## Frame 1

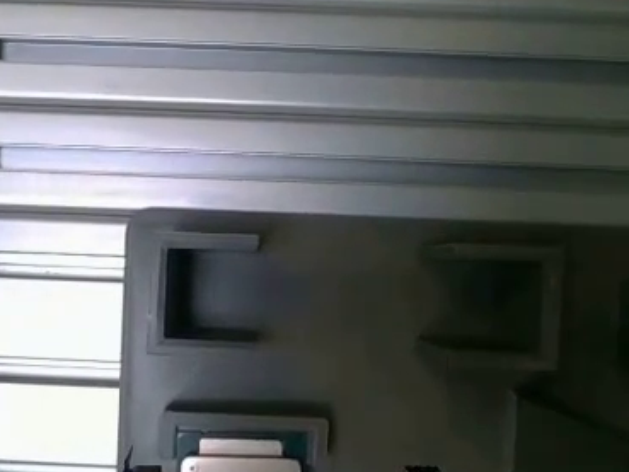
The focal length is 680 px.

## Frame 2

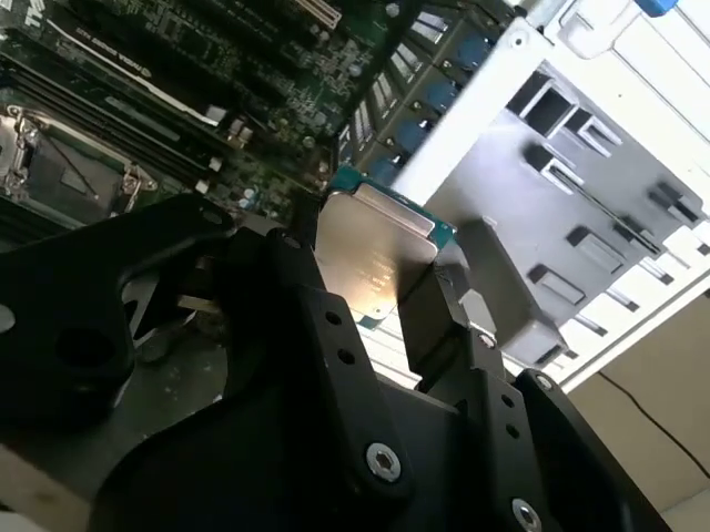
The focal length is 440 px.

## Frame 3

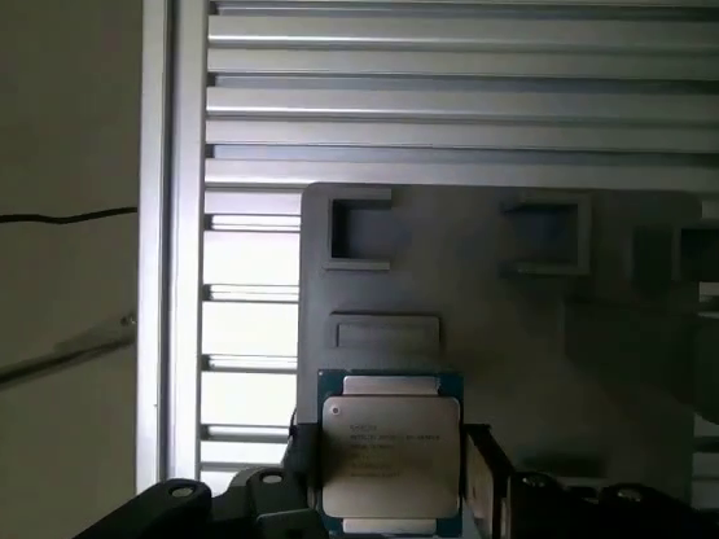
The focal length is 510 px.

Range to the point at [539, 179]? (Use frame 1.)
10.3 in
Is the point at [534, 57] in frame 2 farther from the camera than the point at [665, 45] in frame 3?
No
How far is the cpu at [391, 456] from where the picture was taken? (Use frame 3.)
6.0 in
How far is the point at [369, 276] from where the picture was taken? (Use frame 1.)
9.8 in
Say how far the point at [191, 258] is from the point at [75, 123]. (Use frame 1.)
2.6 in
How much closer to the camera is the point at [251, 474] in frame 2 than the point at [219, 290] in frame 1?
7.1 in
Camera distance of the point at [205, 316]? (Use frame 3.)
11.3 in
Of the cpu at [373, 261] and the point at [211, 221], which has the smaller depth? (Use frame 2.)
The point at [211, 221]
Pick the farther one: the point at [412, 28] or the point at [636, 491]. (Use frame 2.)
The point at [412, 28]
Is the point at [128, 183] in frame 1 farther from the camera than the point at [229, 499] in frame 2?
Yes
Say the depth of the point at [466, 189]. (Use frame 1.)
10.1 in
